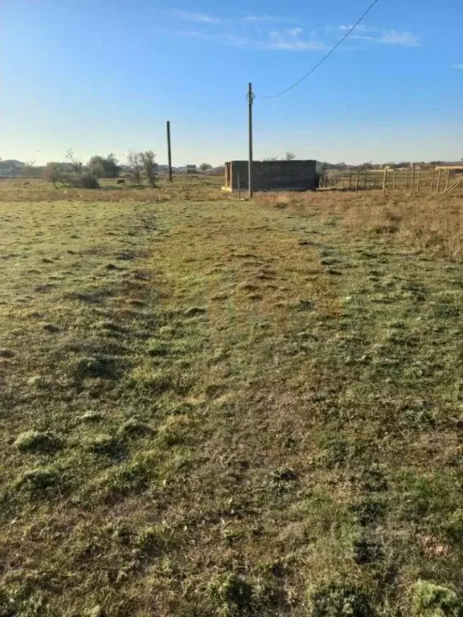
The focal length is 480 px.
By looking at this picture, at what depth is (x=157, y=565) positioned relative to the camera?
2295mm

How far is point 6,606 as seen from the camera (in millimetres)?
2053

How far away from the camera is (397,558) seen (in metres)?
2.30

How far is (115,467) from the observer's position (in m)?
3.08

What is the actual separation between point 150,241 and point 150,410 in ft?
32.1

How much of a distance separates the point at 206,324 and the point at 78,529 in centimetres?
373

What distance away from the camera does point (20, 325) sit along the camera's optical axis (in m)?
5.68

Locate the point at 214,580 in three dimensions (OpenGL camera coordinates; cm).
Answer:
(-8, -123, -220)

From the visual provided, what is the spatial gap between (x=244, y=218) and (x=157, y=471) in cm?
1571

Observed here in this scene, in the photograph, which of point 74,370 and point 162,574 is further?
point 74,370

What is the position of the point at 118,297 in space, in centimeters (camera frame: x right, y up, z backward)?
(-170, 16, -729)

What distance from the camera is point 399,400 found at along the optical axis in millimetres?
3938

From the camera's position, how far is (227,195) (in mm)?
33031

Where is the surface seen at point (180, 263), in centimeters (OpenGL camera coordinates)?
(-106, 93, -1010)

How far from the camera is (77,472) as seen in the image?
3031mm

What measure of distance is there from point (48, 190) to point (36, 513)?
42236 mm

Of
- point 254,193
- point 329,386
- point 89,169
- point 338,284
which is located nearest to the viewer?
point 329,386

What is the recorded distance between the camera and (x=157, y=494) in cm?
284

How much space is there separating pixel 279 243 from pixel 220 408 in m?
8.81

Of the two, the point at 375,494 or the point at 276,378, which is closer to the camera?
the point at 375,494

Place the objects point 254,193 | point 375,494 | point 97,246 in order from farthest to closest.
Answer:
point 254,193 > point 97,246 > point 375,494

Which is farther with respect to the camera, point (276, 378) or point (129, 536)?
point (276, 378)

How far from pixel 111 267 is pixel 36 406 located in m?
5.79
